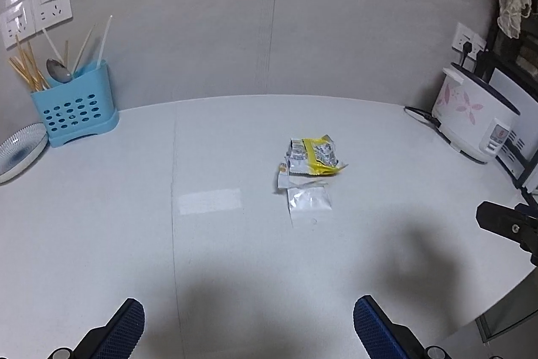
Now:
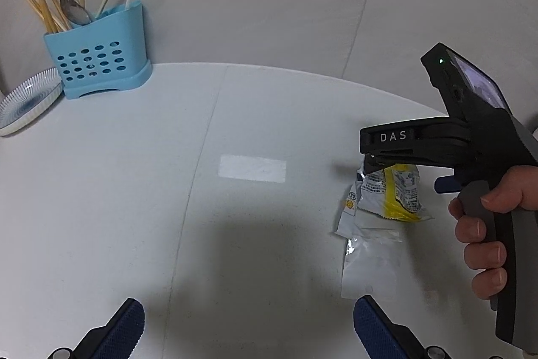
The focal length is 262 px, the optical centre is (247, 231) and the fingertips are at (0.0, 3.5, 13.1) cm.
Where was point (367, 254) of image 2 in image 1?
[305, 198]
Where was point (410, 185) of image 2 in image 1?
[328, 151]
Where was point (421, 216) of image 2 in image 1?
[339, 167]
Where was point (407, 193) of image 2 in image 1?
[326, 156]
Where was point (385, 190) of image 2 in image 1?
[307, 157]
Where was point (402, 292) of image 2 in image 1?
[338, 218]
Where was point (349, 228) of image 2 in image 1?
[286, 183]
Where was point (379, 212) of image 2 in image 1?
[307, 172]
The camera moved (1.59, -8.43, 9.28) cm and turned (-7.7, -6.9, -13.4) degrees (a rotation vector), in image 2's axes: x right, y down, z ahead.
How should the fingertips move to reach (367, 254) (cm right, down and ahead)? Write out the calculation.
Same point in image 1: (305, 198)
Lens distortion: small
Without the rotation = (305, 198) rotated by (7.7, 6.9, 13.4) degrees = (352, 179)
Disparity in y = 179 - 254 = -75 px
Pixels from centre = 179 - 231 = -52 px
Depth = (focal length * move down - pixels from centre * move ahead) / disparity = (262 * (-8.43) - (-52) * 9.28) / (-75) = (-2208.66 - (-482.56)) / (-75) = -1726.1 / (-75) = 23.0 cm
Right of the camera ~ 11.5 cm
Down from the camera ~ 2.2 cm
From the fingertips = (right, down, depth) - fingertips = (11.5, 2.2, 23.0) - (0.0, 3.5, 13.1) = (11.5, -1.3, 9.9) cm
Between the fingers? no
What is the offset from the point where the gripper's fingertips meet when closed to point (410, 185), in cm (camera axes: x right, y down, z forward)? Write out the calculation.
Same point in image 1: (328, 151)
Lens distortion: significant, but it mostly cancels in the depth
Without the rotation = (328, 151) rotated by (7.7, 6.9, 13.4) degrees = (392, 133)
Disparity in y = 133 - 185 = -52 px
Pixels from centre = 133 - 231 = -98 px
Depth = (focal length * move down - pixels from centre * move ahead) / disparity = (262 * (-8.43) - (-98) * 9.28) / (-52) = (-2208.66 - (-909.44)) / (-52) = -1299.22 / (-52) = 25.0 cm
Right of the camera ~ 18.4 cm
Down from the camera ~ -5.2 cm
From the fingertips = (right, down, depth) - fingertips = (18.4, -5.2, 25.0) - (0.0, 3.5, 13.1) = (18.4, -8.7, 11.9) cm
Between the fingers? no
